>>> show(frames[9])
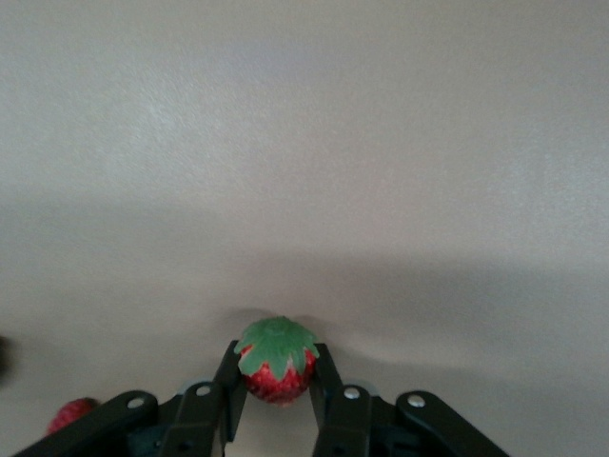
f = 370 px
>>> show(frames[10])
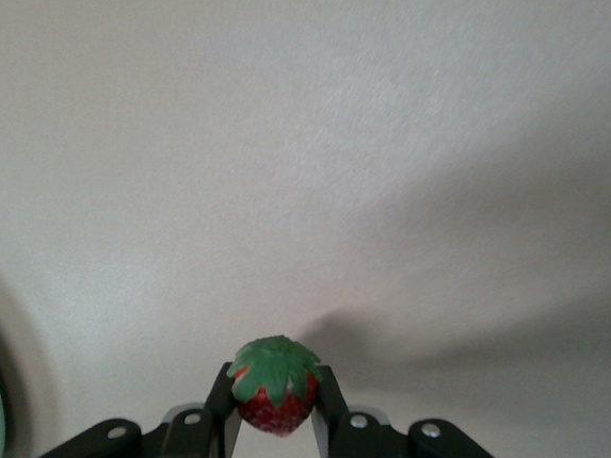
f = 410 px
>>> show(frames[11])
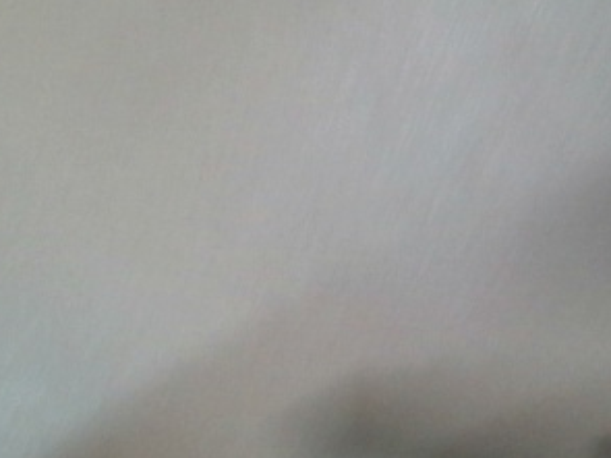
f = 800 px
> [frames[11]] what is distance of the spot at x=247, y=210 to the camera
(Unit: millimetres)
207 mm.
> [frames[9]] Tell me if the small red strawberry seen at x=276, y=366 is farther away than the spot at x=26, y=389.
Nope.
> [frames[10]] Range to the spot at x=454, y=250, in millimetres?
150 mm.
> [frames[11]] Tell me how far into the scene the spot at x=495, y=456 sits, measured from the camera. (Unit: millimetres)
184 mm.
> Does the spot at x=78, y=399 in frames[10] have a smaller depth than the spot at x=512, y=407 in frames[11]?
Nope.
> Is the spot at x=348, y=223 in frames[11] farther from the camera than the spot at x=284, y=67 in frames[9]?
Yep.
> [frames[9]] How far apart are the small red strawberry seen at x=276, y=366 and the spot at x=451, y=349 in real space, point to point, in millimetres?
81 mm.
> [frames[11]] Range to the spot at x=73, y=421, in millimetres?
247 mm.
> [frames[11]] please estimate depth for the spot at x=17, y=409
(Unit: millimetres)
258 mm.
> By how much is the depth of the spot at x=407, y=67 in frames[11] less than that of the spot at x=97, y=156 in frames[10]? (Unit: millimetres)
32 mm.
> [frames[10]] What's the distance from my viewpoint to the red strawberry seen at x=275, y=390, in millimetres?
133 mm.
